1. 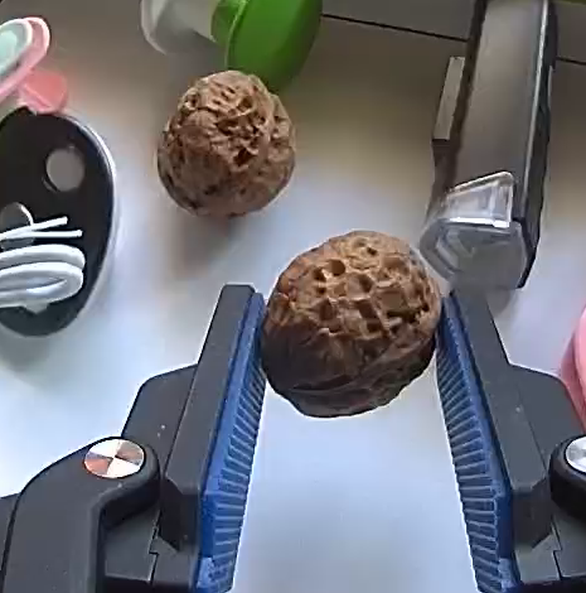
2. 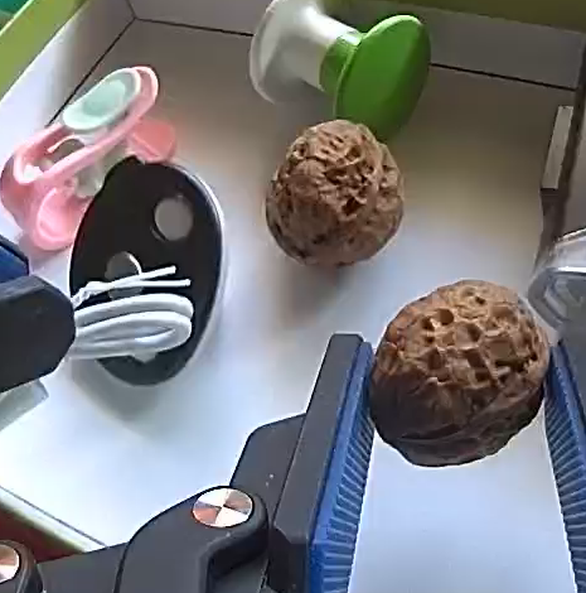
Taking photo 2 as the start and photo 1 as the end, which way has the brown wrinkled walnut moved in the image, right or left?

Left

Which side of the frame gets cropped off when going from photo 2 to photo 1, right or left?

Left

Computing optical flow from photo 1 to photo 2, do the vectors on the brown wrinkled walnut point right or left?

Right

